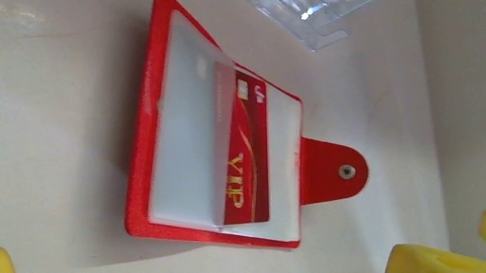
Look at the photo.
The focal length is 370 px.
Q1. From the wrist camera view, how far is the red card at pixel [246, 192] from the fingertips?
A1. 11.3 cm

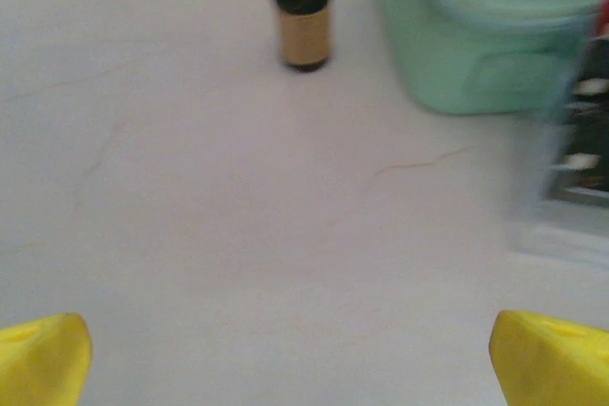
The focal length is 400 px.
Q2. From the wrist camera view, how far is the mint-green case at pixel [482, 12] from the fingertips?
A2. 22.0 cm

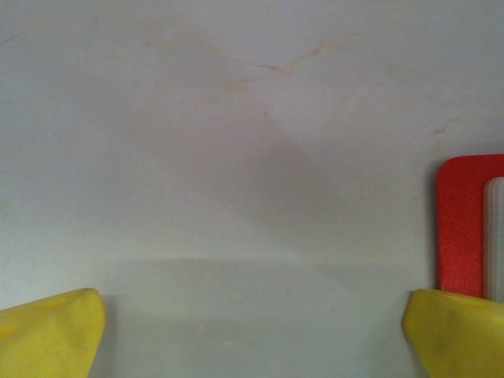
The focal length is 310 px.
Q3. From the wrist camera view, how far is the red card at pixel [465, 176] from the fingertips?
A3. 7.0 cm

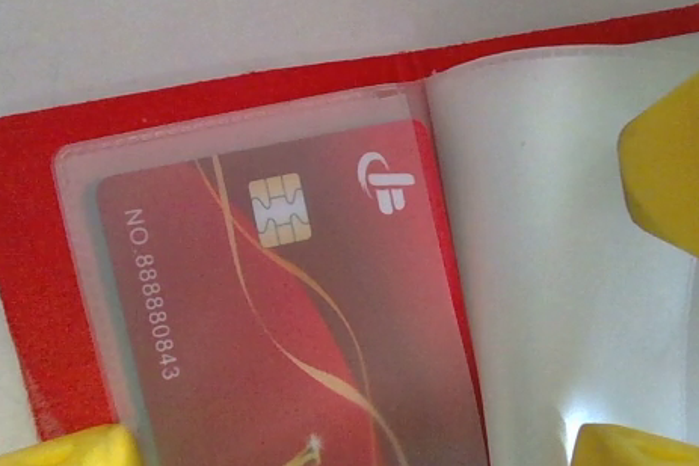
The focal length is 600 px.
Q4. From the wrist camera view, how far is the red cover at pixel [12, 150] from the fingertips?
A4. 7.3 cm

